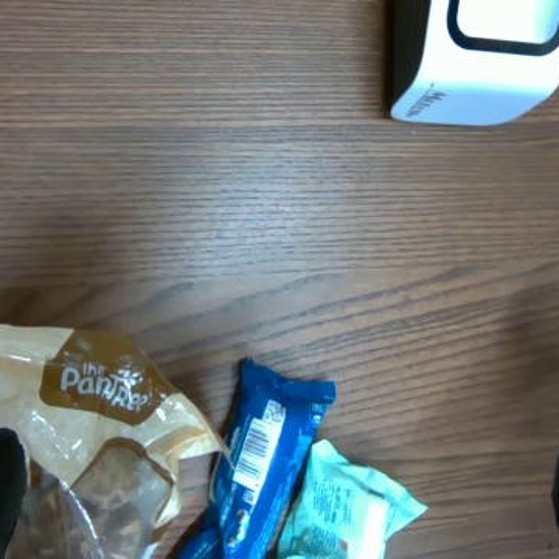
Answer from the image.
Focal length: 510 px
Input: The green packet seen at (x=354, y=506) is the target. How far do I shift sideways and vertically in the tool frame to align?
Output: right: 4.1 centimetres; down: 16.9 centimetres
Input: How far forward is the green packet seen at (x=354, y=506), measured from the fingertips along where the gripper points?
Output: 12.9 centimetres
